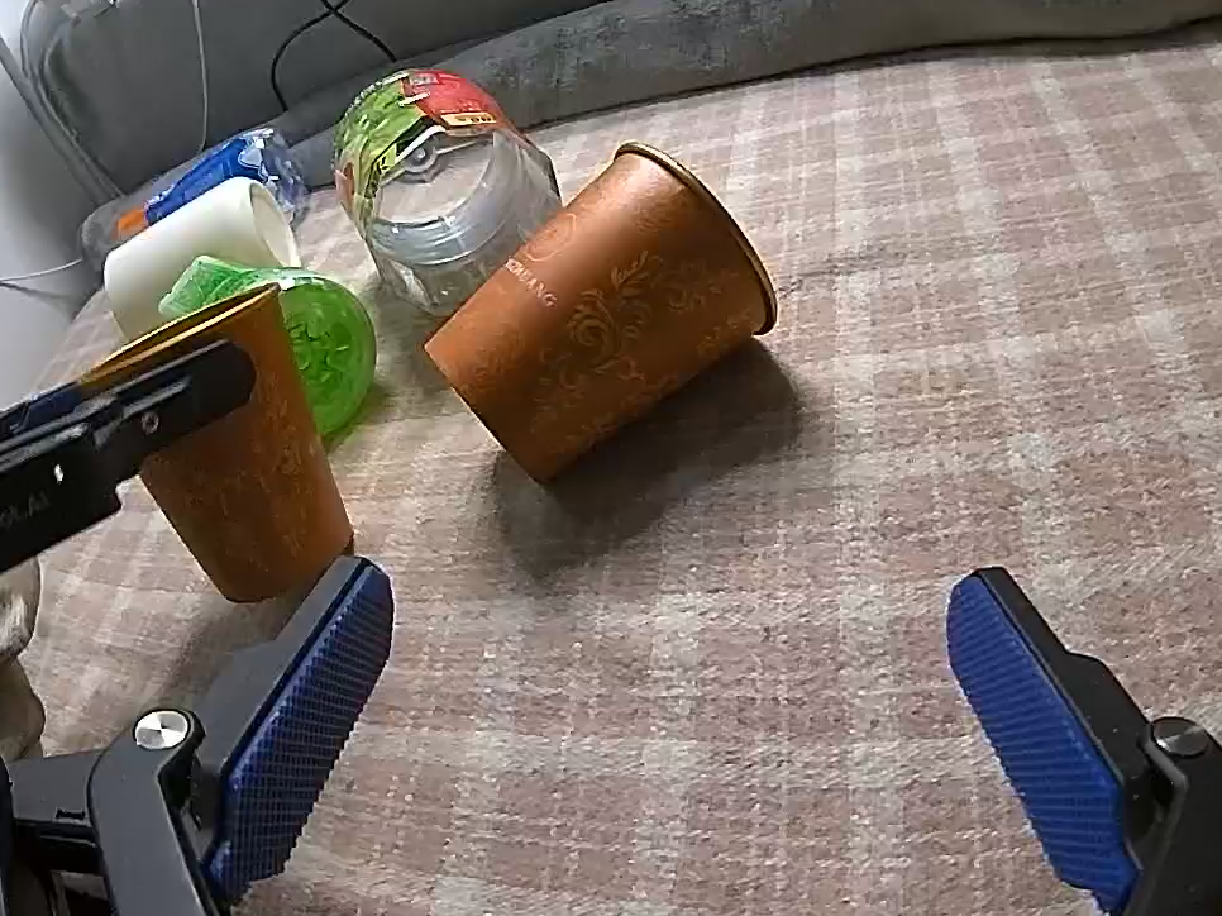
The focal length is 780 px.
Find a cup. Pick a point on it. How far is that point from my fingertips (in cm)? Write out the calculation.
Where the fingertips would meet: at (670, 579), depth: about 12.9 cm
Cup: at (640, 285), depth: about 20.2 cm
Ahead = object depth - fingertip depth = 20.2 - 12.9 = 7.3 cm
Right of the fingertips: about -0.7 cm
Down from the fingertips: about -5.7 cm
Straight-line distance = sqrt(ahead^2 + right^2 + down^2) = sqrt(7.3^2 + (-0.7)^2 + (-5.7)^2) = 9.3 cm
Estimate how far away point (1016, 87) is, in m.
0.307
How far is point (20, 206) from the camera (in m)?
0.504
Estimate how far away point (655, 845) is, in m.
0.146
